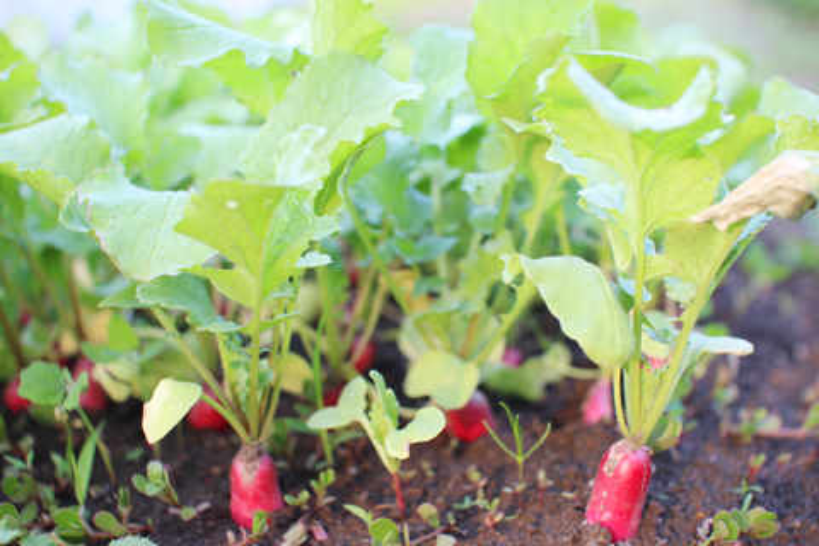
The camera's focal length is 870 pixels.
Prompt: Report the depth value at the plant stem @ (683, 340).
Response: ~30.4 centimeters

Prompt: distance camera the green sprout in soil @ (381, 424)
Response: ~32.6 centimeters

Prompt: How wide does the red radish @ (253, 485) measure?
Response: ~2.0 centimeters

Prompt: Pick the larger object: the plant stem @ (683, 340) or the small sprout @ (517, 444).
Response: the plant stem

